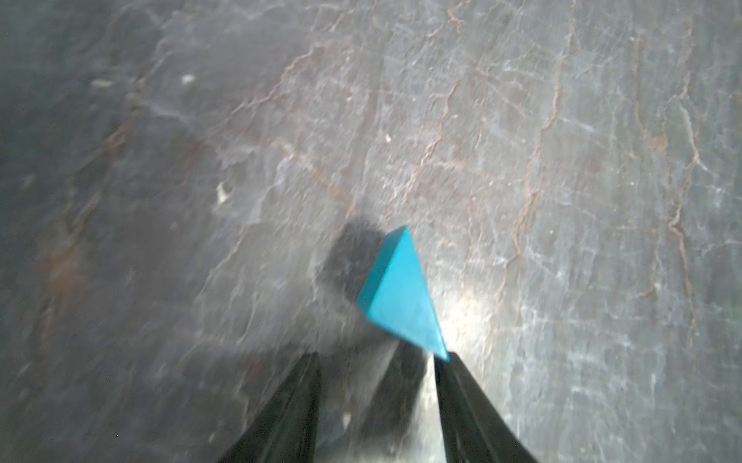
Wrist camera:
Please give the horizontal and the vertical move that line up the jaws with the blue triangle block @ (x=401, y=296). In mm, please.
9 mm right, 30 mm up
